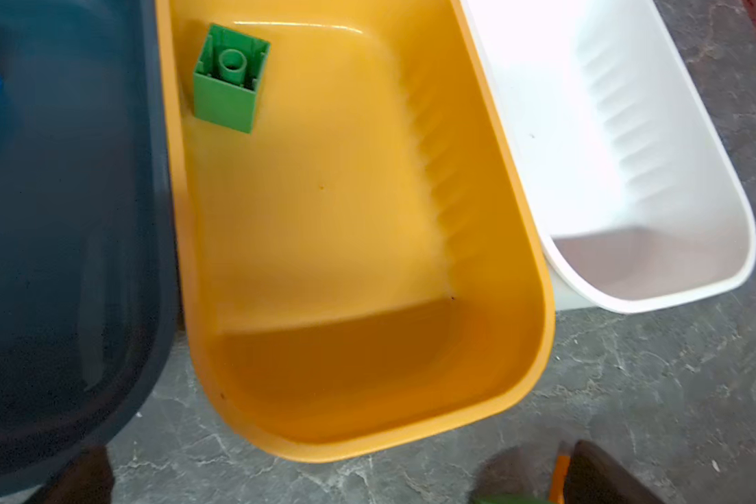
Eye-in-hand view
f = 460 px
As the image shows it, is the white tub at (x=610, y=117) left or right of the yellow tub at (x=326, y=225)?
1. left
2. right
Answer:
2
Starting from the yellow tub at (x=326, y=225), which way in the image do you go to reach the white tub at (x=610, y=117): up or down?
1. up
2. down
Answer:
1
